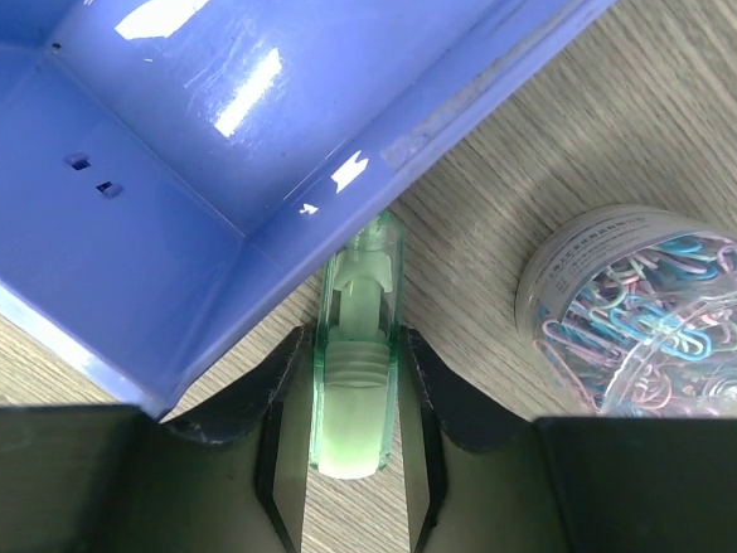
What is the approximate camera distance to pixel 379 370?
0.142 meters

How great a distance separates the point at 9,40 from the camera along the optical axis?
10.5 cm

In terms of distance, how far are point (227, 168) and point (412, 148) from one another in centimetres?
7.9

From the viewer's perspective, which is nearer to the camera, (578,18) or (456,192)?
(578,18)

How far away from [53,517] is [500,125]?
0.129m

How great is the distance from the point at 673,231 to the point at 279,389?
0.096 metres

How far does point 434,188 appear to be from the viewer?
13.8cm

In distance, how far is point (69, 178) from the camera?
0.090 meters

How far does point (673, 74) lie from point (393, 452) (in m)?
0.139

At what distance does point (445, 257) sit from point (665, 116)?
70 millimetres

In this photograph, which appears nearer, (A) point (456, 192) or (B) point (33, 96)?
(B) point (33, 96)

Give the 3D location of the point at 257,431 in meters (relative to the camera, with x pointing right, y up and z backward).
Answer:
(-0.016, -0.023, -0.071)

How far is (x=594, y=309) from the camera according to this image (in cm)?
11.6

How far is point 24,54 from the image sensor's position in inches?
4.28

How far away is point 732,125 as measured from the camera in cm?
13.4

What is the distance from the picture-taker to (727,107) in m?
0.132

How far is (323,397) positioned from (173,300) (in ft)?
0.221

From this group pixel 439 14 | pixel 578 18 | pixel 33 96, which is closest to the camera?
pixel 578 18

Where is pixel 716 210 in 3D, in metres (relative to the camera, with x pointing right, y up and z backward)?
(0.101, 0.019, -0.142)

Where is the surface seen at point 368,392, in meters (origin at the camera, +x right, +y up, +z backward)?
(0.000, -0.034, -0.144)

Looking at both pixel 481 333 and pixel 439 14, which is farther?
pixel 481 333

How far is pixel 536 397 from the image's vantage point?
6.35 inches

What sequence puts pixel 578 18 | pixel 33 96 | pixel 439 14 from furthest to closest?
pixel 439 14, pixel 33 96, pixel 578 18
